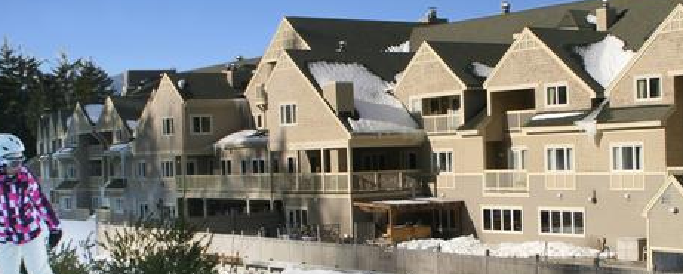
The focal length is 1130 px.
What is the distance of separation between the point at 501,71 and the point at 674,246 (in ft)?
45.9

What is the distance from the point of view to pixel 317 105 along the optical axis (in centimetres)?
5043

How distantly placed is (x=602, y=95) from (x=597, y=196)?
13.4ft

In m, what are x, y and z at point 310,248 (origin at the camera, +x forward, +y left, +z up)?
(39.14, 1.07, -3.84)

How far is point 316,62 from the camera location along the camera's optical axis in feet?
171

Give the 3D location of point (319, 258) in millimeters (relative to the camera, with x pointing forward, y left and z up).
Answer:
(38696, 758, -4158)

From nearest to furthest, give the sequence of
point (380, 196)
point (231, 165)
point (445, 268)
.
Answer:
point (445, 268) < point (380, 196) < point (231, 165)

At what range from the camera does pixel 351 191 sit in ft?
158

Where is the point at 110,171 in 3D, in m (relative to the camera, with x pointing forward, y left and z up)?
(70.72, 14.22, -2.13)

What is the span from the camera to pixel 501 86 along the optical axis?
44.9 meters

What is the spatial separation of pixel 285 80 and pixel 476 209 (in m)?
12.1

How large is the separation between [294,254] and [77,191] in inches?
1442

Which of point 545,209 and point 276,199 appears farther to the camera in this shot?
point 276,199

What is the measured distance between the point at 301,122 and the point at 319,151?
1.57 m

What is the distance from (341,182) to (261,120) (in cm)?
1055

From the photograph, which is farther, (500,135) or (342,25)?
(342,25)

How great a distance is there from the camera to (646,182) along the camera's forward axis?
126 ft

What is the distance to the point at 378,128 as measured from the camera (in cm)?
4876

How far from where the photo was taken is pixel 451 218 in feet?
156

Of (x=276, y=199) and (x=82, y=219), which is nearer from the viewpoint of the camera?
(x=276, y=199)

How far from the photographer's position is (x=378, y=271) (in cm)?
3595

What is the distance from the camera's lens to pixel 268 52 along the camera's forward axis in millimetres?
62322

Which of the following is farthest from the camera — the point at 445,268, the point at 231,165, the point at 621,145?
the point at 231,165
